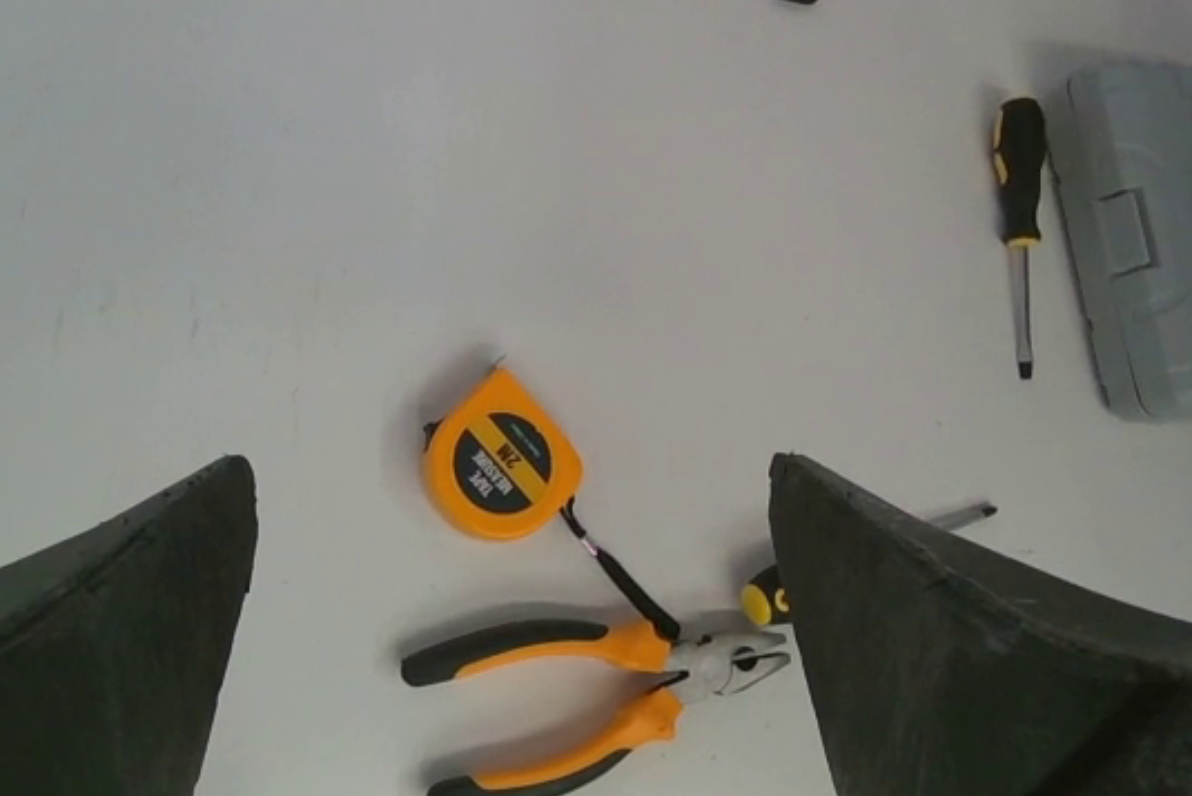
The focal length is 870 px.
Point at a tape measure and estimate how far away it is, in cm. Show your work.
Location: (500, 464)
Edge pixels: (451, 413), (544, 521)
Span in the image = sqrt((544 - 451)**2 + (521 - 413)**2) = 143 px
Actual span ~ 5.7 cm
Distance = focal length * actual span / span in the image = 870 * 5.7 / 143 = 34.7 cm
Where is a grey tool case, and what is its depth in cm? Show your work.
Location: (1137, 130)
Edge pixels: (1138, 63), (1138, 418)
Span in the image = 418 - 63 = 355 px
Actual span ~ 19.3 cm
Distance = focal length * actual span / span in the image = 870 * 19.3 / 355 = 47.3 cm
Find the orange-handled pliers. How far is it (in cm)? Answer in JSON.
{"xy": [718, 665], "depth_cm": 36.1}
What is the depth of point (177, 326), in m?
0.341
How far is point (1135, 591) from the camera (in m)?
0.453
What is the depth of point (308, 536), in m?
0.339
